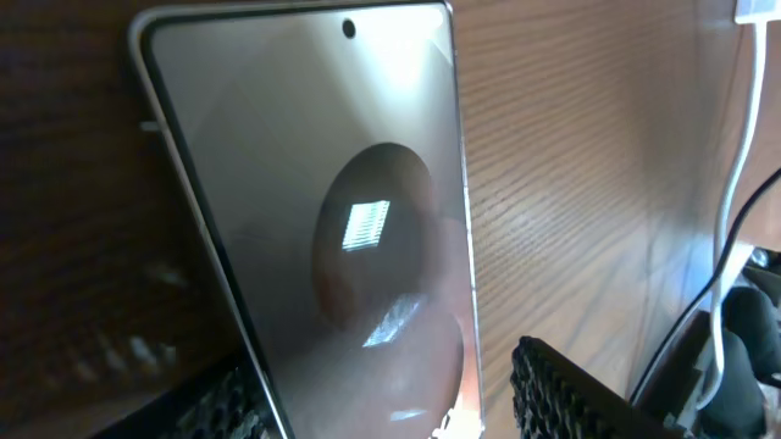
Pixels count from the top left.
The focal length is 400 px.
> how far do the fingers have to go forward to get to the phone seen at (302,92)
1.5 cm.
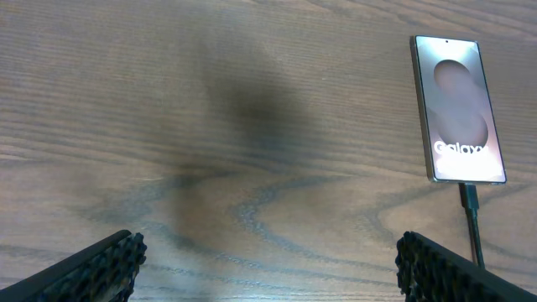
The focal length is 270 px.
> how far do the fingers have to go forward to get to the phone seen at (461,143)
17.7 cm.
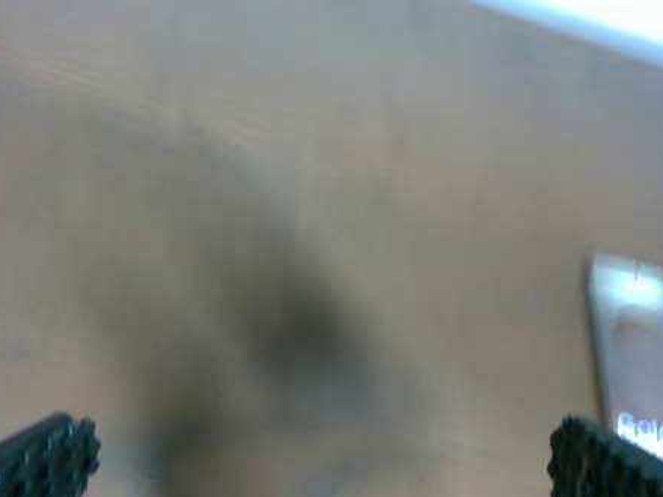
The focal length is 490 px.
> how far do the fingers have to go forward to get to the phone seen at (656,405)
18.3 cm.
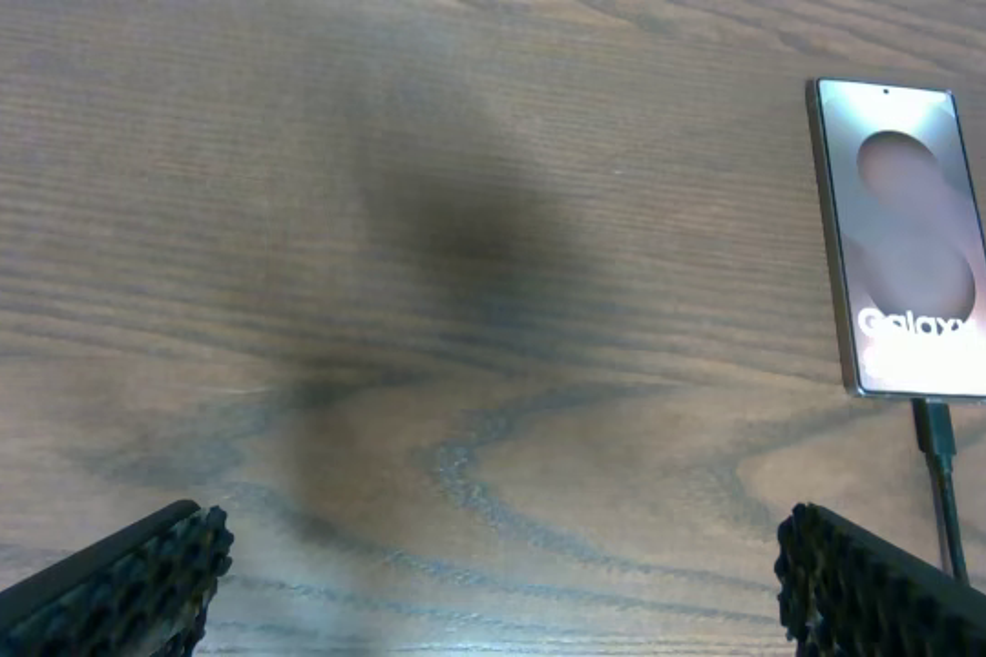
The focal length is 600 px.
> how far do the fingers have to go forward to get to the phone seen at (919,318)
17.6 cm.
